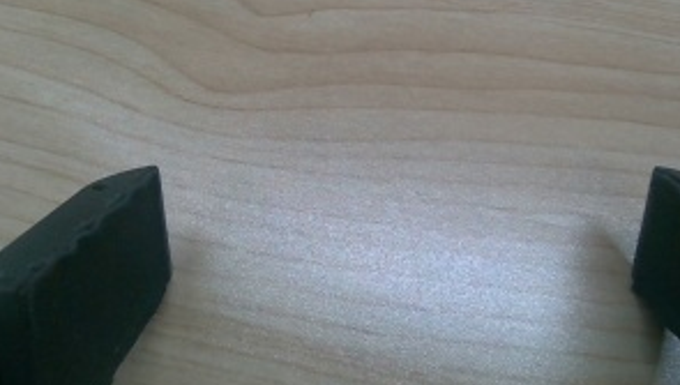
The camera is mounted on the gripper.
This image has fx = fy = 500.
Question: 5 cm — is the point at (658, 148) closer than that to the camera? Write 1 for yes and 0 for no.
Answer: 0

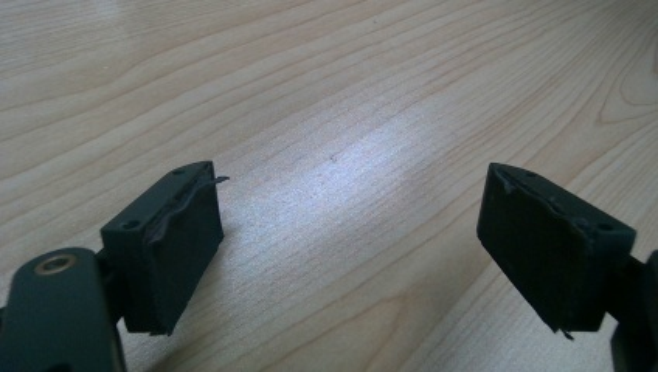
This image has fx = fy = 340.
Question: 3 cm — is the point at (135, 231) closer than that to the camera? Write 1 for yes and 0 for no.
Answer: 0

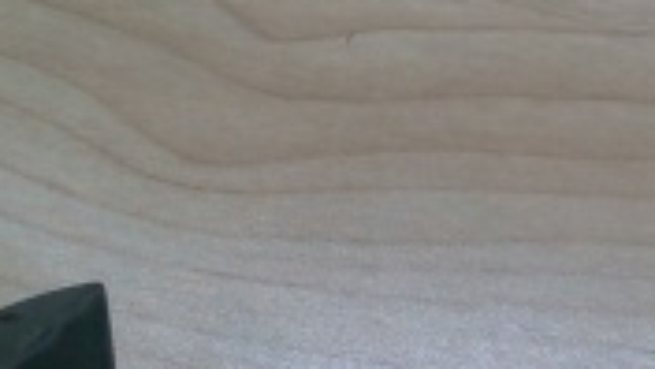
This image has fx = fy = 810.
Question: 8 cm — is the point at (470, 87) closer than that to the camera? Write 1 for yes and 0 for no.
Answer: 0

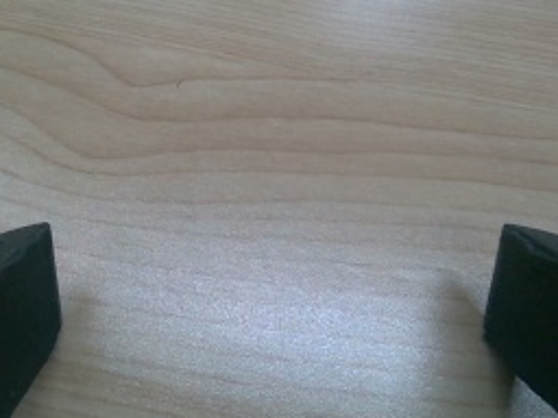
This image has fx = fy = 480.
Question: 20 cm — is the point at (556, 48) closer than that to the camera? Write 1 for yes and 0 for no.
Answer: 1

